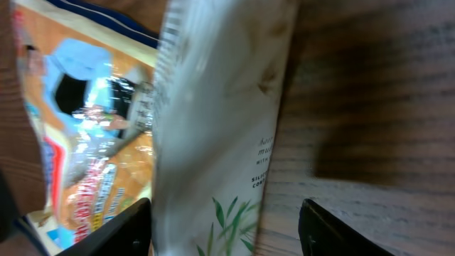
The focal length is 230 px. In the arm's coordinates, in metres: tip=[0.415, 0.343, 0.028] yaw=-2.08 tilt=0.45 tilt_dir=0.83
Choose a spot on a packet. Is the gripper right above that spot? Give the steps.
Packet: pixel (87, 52)
Spot straight below the gripper: (252, 173)
Gap right in the image ≈ -0.077 m
Gap up in the image ≈ 0.061 m
Image right, in the arm's axes = (cos(yaw), sin(yaw)) = (cos(-2.08), sin(-2.08)) = (-0.487, -0.873)
Image up, in the arm's axes = (-sin(yaw), cos(yaw)) = (0.873, -0.487)
Move = gap right · image right + gap up · image up = -0.077 · (-0.487, -0.873) + 0.061 · (0.873, -0.487) = (0.091, 0.038) m
Target = tip + move = (0.415, 0.343) + (0.091, 0.038) = (0.506, 0.381) m
Distance to move = √(0.091² + 0.038²) = 0.099 m
Lined up (within 0.02 m)? 0.099 ≥ 0.02, so no
